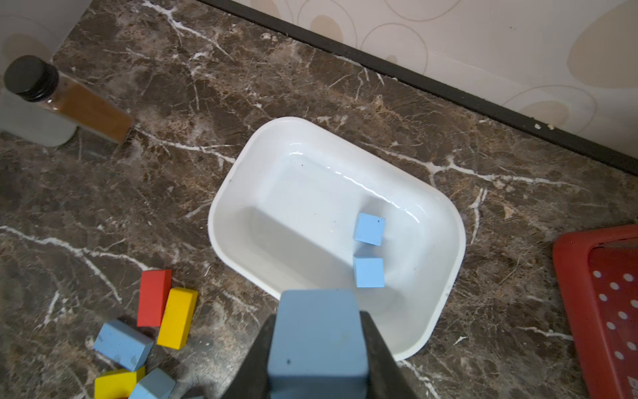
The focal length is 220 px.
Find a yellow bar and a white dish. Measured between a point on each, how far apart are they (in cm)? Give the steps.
Yellow bar: at (180, 304), depth: about 26.8 cm
White dish: at (302, 180), depth: about 29.7 cm
Difference in the image plane: about 20.1 cm
Depth difference = 29.7 - 26.8 = 2.9 cm
Straight-line distance = sqrt(difference in the image plane^2 + depth difference^2) = sqrt(20.1^2 + 2.9^2) = 20.3 cm
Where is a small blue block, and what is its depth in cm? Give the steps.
Pixel: (123, 344)
Edges: (100, 331), (146, 358)
Span in the image = sqrt((146 - 100)^2 + (358 - 331)^2) = 53 px
Physical span: about 6.4 cm
Distance = focal length * physical span / span in the image = 220 * 6.4 / 53 = 26.6 cm
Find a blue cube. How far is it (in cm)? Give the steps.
Pixel: (369, 266)
Edges: (354, 271), (383, 271)
Span in the image = 383 - 354 = 29 px
Physical span: about 3.2 cm
Distance = focal length * physical span / span in the image = 220 * 3.2 / 29 = 24.3 cm
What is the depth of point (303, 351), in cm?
7.7
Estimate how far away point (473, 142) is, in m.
0.300
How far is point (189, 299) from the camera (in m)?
0.268
